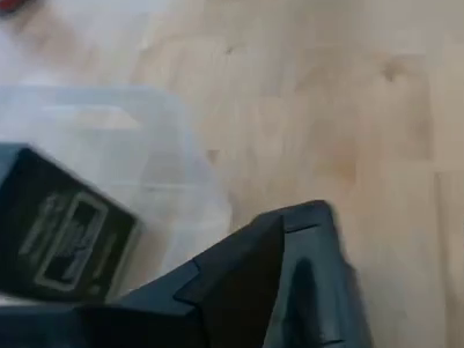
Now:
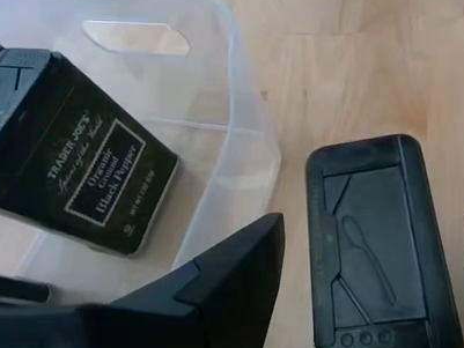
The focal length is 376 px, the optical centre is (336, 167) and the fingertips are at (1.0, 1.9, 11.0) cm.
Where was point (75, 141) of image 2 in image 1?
[44, 218]
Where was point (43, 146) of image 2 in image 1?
[16, 227]
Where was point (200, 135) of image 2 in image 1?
[158, 194]
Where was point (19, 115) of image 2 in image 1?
out of view
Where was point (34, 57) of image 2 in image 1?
[4, 151]
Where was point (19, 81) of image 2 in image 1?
out of view
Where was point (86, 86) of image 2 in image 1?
[51, 169]
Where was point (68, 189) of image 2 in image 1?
[39, 261]
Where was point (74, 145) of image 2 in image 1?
[43, 221]
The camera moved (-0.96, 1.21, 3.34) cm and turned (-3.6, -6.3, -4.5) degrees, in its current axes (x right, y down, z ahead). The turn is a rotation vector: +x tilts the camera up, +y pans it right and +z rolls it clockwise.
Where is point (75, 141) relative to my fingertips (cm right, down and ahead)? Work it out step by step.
Match in image 1: (44, 218)
Lens distortion: small
Corrected for the turn = (44, 218) rotated by (3.6, 6.3, 4.5) degrees = (104, 172)
Disparity in y = 172 - 141 = 31 px
Pixels from centre = 172 - 167 = 5 px
Depth = (focal length · move down - pixels from centre · move ahead) / disparity = (376 · 1.21 - 5 · 3.34) / 31 = (454.96 - 16.7) / 31 = 438.26 / 31 = 14.1 cm
Right of the camera = (x - centre x) · depth / focal length = (75 - 336) · 14.1 / 376 = -9.8 cm
Down from the camera = (y - centre y) · depth / focal length = (141 - 167) · 14.1 / 376 = -1.0 cm
From the fingertips = (right, down, depth) - fingertips = (-9.8, -1.0, 14.1) - (1.0, 1.9, 11.0) = (-10.8, -2.9, 3.1) cm
If I closed now, would that point be between the fingertips? no
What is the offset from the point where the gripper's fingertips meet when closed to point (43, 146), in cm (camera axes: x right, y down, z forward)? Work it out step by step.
Match in image 1: (16, 227)
Lens distortion: small
Corrected for the turn = (16, 227) rotated by (3.6, 6.3, 4.5) degrees = (81, 178)
Disparity in x = 81 - 43 = 38 px
Pixels from centre = 81 - 336 = -255 px
Depth = (focal length · move right - pixels from centre · move ahead) / disparity = (376 · (-0.96) - (-255) · 3.34) / 38 = (-360.96 - (-851.7)) / 38 = 490.74 / 38 = 12.9 cm
Right of the camera = (x - centre x) · depth / focal length = (43 - 336) · 12.9 / 376 = -10.1 cm
Down from the camera = (y - centre y) · depth / focal length = (146 - 167) · 12.9 / 376 = -0.7 cm
From the fingertips = (right, down, depth) - fingertips = (-10.1, -0.7, 12.9) - (1.0, 1.9, 11.0) = (-11.1, -2.6, 1.9) cm
If I closed now, would that point be between the fingertips? no
